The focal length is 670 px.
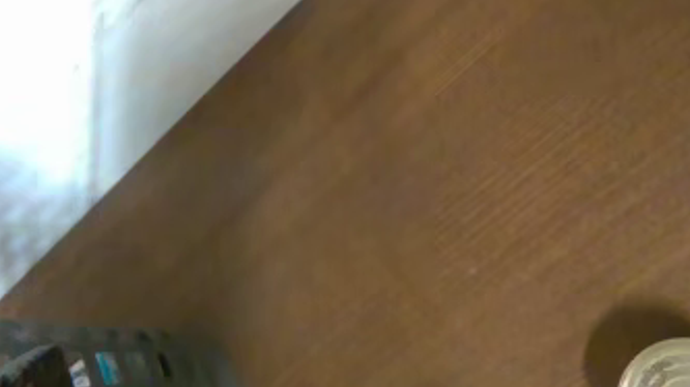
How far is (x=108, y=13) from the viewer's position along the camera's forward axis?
472 mm

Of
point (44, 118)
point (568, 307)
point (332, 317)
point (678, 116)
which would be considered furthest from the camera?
point (44, 118)

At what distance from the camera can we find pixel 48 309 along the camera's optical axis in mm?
679

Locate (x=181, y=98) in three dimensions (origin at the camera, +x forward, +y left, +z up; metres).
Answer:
(0.585, 0.136, 0.082)

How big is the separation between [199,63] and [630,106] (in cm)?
34.0

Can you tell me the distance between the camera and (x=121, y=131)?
1.919 ft

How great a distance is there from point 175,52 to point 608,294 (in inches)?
14.35

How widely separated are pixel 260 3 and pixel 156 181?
190 mm

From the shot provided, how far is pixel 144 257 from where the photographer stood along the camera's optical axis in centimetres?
61.2

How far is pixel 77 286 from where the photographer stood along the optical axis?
25.91 inches

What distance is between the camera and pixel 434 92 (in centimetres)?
46.4

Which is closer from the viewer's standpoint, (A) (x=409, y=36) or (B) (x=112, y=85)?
(A) (x=409, y=36)

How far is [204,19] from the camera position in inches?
20.36

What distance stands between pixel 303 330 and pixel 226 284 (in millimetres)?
83

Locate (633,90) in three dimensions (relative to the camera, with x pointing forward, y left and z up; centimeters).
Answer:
(38.5, -17.4, 6.2)

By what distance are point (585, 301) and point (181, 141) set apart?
0.369 meters

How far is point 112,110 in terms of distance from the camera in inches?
22.06

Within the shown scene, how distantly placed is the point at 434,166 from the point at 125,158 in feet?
0.988

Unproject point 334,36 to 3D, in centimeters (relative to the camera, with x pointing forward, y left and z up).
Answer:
(51.9, 0.7, 12.3)

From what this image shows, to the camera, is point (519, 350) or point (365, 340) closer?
point (519, 350)

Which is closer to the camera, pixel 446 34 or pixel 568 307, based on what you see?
pixel 568 307

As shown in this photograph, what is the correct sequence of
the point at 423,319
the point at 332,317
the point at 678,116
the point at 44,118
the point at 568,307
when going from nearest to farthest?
1. the point at 678,116
2. the point at 568,307
3. the point at 423,319
4. the point at 332,317
5. the point at 44,118

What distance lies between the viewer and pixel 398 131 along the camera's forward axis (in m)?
0.478
